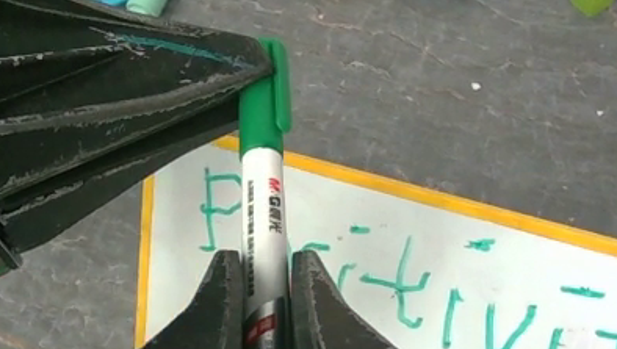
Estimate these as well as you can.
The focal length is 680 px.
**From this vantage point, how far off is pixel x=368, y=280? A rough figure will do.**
It's about 31 cm away.

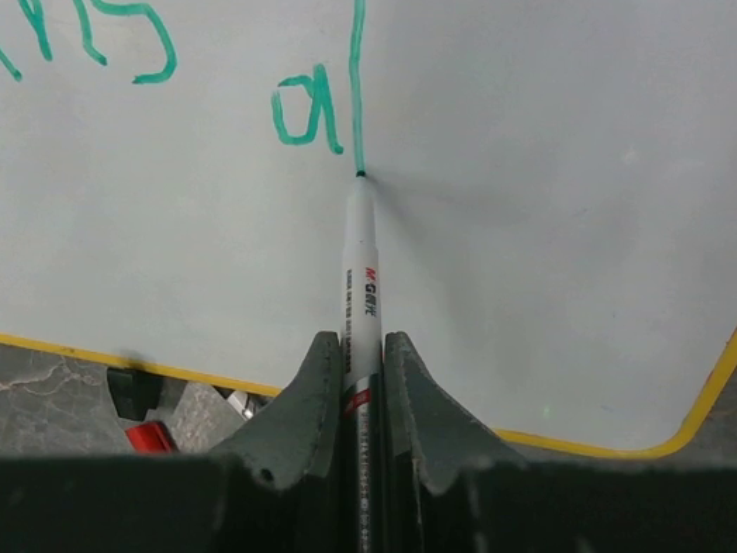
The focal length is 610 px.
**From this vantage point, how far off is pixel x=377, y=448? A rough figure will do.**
It's about 10 cm away.

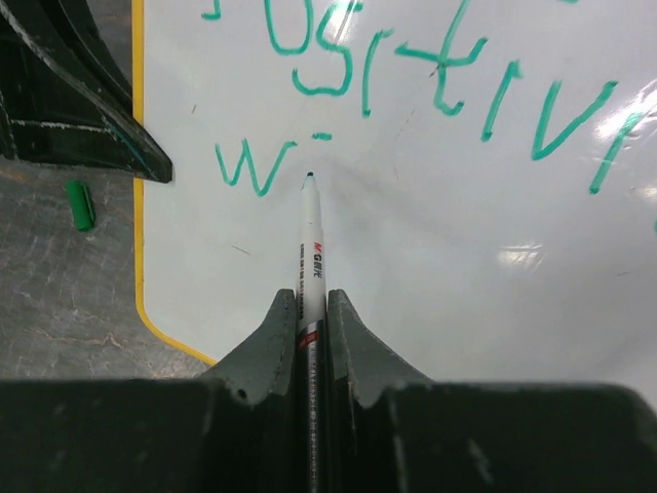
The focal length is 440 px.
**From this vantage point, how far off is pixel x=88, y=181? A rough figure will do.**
It's about 36 cm away.

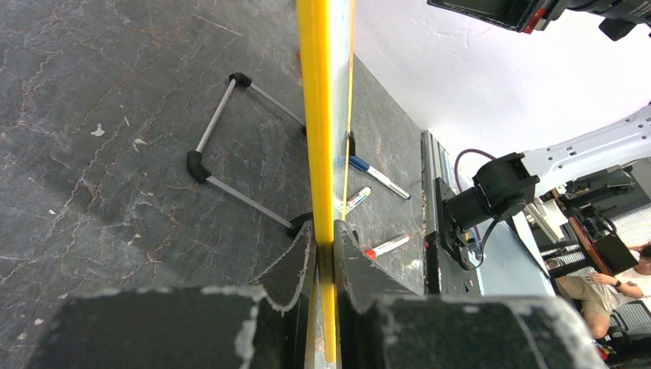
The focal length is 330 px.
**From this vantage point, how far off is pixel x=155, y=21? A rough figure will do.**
It's about 31 cm away.

